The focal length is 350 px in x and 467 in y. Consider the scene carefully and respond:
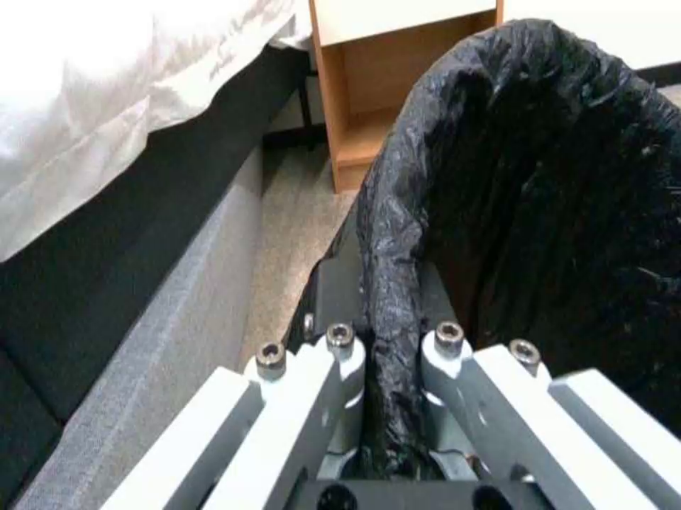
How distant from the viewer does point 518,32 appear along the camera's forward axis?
14.0 centimetres

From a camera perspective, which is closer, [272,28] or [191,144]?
[191,144]

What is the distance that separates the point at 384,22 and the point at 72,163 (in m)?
0.65

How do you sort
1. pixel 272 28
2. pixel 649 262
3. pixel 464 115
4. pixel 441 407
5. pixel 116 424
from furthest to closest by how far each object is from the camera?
1. pixel 272 28
2. pixel 116 424
3. pixel 649 262
4. pixel 464 115
5. pixel 441 407

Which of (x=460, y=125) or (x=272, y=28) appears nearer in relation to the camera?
(x=460, y=125)

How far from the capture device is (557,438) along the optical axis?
60 millimetres

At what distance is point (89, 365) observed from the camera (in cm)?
29.5

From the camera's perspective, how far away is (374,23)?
2.389ft

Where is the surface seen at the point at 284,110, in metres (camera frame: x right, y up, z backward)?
(-0.183, 0.352, -1.130)

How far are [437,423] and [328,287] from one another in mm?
42

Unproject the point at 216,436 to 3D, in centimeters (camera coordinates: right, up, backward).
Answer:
(-2.5, -2.8, -6.9)

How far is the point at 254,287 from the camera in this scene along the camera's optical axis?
26.99 inches

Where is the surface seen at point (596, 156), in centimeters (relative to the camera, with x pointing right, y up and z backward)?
(13.0, 3.7, -17.5)

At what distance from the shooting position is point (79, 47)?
8.43 inches

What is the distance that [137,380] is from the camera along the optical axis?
0.32 m

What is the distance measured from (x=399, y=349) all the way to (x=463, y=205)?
0.10m

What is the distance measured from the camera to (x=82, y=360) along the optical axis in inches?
11.31

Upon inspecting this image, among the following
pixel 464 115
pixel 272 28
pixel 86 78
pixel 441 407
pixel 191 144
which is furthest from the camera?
pixel 272 28

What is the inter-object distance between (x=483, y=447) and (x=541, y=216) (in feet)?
0.48

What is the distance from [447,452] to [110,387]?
12.66 inches

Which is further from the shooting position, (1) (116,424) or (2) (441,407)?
(1) (116,424)

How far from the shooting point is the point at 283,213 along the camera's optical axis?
878mm
